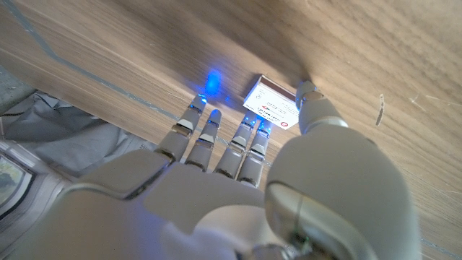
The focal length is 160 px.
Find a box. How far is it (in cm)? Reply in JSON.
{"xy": [270, 100], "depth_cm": 14.5}
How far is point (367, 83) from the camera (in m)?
0.115
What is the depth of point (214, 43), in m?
0.131
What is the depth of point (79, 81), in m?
0.288
